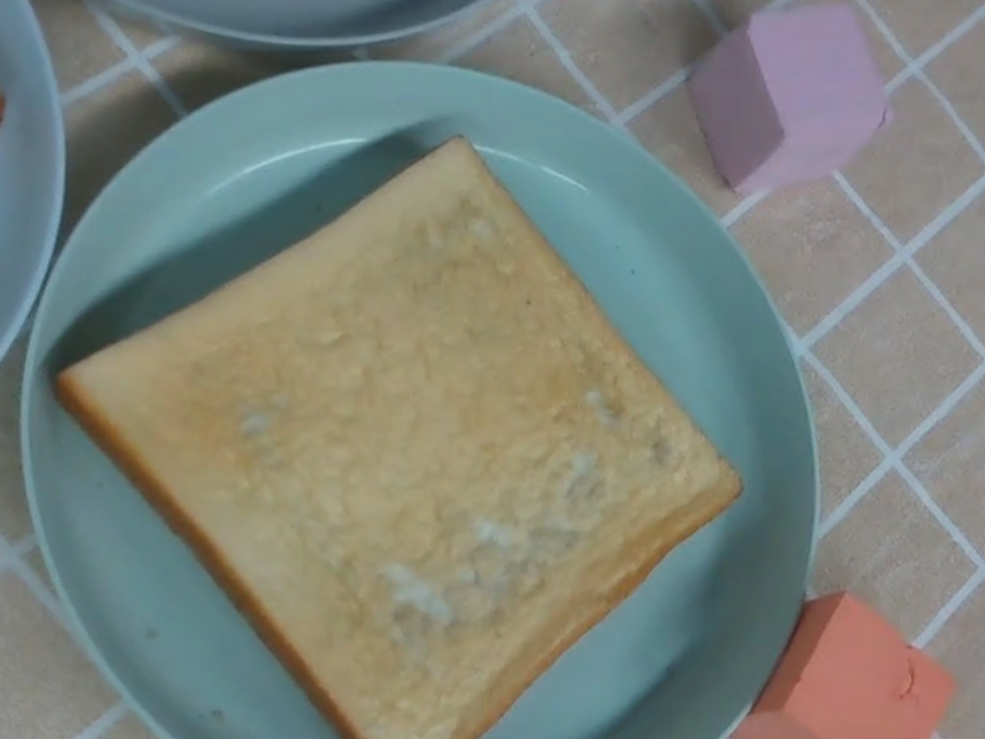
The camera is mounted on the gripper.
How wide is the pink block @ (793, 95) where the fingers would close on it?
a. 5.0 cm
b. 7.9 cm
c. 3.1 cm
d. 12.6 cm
a
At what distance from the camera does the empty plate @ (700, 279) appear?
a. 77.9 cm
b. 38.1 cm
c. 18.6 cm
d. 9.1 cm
b
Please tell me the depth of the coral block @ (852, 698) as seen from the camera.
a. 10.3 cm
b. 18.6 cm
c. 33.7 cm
c
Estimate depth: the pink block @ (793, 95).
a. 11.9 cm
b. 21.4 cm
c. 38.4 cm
c
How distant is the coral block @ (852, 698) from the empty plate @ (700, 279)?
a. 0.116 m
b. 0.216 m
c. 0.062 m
a
